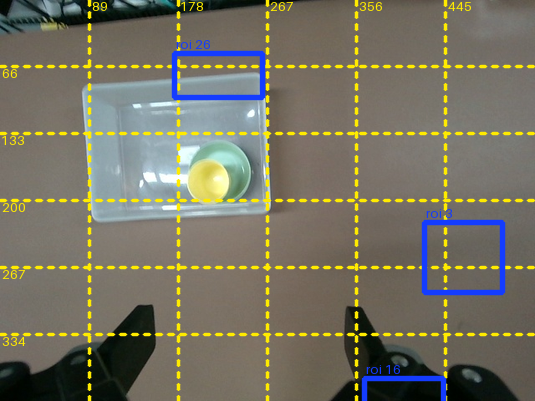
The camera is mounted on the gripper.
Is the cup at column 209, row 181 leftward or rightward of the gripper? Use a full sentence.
To center on the cup at column 209, row 181, the arm must translate left.
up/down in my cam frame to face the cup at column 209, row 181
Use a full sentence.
Judging by the wrist camera, the tool tip reaches alignment with the cup at column 209, row 181 by moving up.
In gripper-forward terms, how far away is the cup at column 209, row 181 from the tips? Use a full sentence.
The forward offset of the cup at column 209, row 181 from the gripper's fingertips along the approach axis is 429 millimeters.
